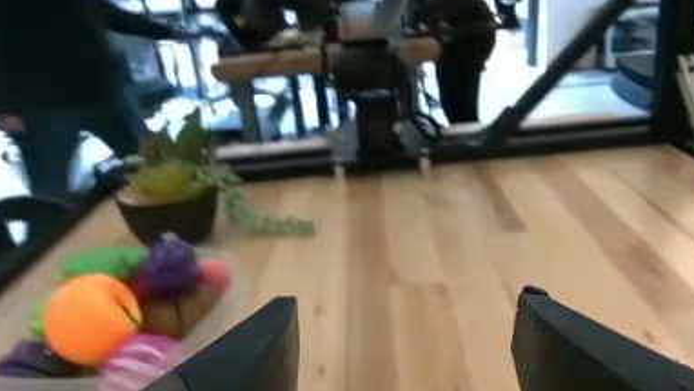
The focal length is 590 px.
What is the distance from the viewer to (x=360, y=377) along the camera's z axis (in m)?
0.37

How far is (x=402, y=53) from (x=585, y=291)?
367 millimetres

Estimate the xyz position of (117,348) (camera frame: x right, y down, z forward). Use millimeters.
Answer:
(-133, 88, 337)

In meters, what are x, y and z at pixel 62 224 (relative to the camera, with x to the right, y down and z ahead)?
(-0.320, 0.033, 0.659)

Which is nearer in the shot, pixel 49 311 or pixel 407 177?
pixel 49 311

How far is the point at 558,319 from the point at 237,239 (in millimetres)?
528

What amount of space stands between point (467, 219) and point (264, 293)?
0.22 meters

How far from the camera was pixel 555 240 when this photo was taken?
0.52m

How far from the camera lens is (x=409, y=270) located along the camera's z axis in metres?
0.50

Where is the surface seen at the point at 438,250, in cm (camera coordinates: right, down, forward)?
(8.2, 4.9, 52.8)

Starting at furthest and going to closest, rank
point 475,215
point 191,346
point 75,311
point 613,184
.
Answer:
1. point 613,184
2. point 475,215
3. point 191,346
4. point 75,311

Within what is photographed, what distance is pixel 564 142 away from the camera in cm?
74.7

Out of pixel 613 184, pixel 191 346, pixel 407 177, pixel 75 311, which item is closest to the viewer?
pixel 75 311

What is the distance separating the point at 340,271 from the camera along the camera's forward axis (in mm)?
510

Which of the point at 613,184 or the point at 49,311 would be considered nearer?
the point at 49,311

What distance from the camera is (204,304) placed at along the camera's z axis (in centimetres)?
38.4

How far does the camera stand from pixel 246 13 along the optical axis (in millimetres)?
520

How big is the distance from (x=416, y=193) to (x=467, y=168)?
0.326 ft

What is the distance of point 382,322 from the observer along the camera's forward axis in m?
0.43

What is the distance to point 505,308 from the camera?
43.1cm

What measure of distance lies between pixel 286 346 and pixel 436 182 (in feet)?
2.01

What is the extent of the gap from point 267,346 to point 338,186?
24.87 inches

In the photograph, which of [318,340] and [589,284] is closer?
[318,340]
